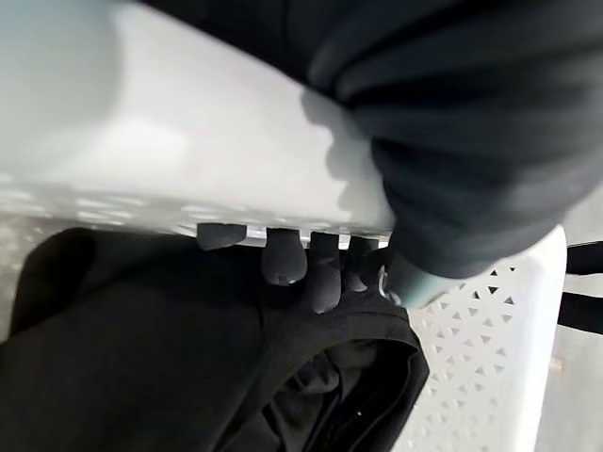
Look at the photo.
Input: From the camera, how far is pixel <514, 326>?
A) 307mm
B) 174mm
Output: B)
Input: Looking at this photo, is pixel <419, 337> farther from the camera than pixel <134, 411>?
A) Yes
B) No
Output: A)
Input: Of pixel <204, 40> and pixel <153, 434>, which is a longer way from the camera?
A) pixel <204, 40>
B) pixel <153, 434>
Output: B)
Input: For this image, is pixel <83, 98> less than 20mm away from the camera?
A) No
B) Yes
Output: A)
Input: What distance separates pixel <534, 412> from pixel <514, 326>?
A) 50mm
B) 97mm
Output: A)
